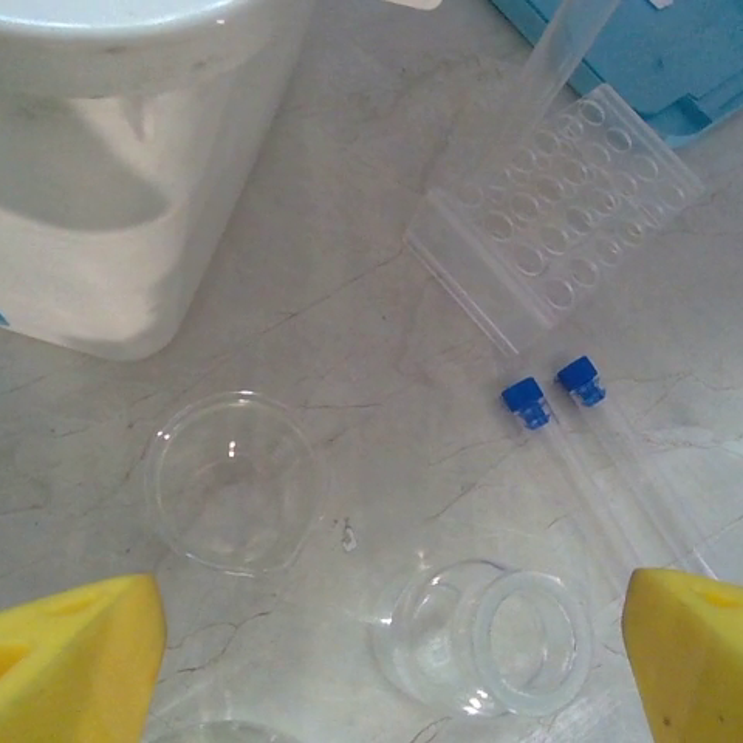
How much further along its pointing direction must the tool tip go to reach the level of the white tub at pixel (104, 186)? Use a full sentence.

Counting only the direction the gripper points, the white tub at pixel (104, 186) is ahead of the jaw tips by 47 millimeters.

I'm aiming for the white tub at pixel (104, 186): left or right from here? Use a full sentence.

To center on the white tub at pixel (104, 186), the arm must translate left.

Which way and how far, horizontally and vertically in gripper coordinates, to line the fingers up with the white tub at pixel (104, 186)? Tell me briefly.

You'd move 53 millimeters left and 55 millimeters up.

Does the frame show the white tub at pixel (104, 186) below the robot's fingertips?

No.

